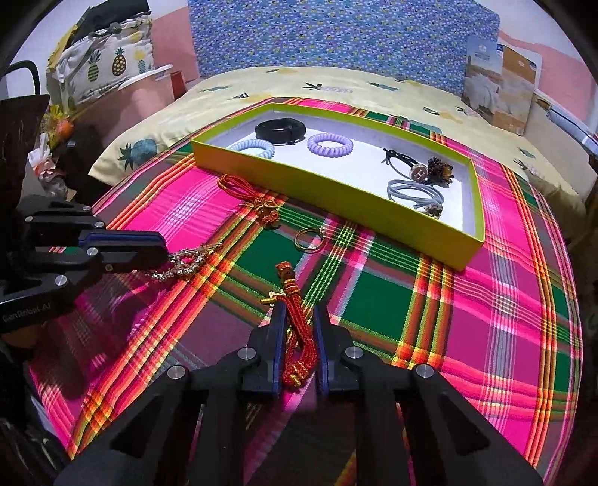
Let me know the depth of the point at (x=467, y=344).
10.8 cm

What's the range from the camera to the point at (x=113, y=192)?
21.1 cm

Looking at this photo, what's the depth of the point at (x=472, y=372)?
9.6 cm

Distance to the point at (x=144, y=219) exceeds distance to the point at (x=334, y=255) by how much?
2.7 cm

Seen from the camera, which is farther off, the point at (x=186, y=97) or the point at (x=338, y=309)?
the point at (x=186, y=97)

